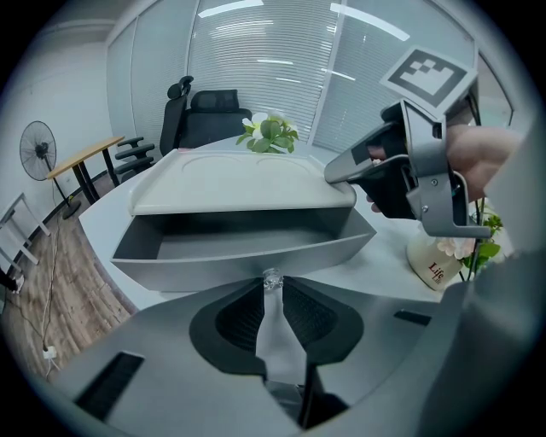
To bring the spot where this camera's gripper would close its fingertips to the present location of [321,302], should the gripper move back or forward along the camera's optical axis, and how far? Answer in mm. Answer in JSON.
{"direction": "back", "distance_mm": 51}

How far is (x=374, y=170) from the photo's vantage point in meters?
0.104

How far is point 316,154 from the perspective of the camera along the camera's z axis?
0.611 meters

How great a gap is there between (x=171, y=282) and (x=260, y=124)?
0.269 metres

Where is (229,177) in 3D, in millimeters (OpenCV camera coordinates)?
(-50, -45, 140)

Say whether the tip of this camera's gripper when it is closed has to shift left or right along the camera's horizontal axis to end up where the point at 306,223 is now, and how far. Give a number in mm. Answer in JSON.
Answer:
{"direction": "right", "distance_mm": 45}

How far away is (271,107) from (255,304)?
1008 millimetres

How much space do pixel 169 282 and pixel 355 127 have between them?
3.479 feet

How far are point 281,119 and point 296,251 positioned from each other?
233mm

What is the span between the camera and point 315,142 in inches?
30.92

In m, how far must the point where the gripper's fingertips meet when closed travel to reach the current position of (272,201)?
0.069

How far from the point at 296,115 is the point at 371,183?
84.5 centimetres

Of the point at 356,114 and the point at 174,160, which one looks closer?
the point at 174,160

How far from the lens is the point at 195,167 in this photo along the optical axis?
0.146m

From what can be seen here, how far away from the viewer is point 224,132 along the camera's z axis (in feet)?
2.370

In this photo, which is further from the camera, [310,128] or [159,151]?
[159,151]

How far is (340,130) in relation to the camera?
69.0 centimetres

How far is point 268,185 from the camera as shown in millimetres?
139

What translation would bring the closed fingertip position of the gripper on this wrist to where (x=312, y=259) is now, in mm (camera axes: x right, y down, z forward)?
(32, -10, 12)

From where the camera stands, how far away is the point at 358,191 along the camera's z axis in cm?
35.5

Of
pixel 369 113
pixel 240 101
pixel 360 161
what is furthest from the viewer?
pixel 240 101

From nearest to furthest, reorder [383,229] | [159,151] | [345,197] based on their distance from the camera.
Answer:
[345,197], [383,229], [159,151]

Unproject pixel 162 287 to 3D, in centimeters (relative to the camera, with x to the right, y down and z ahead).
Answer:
(-11.6, 7.5, 10.1)

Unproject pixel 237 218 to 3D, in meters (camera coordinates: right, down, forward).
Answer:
(-0.049, 0.003, 0.178)

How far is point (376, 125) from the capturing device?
0.593 meters

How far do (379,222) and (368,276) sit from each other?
0.173 meters

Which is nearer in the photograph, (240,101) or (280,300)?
(280,300)
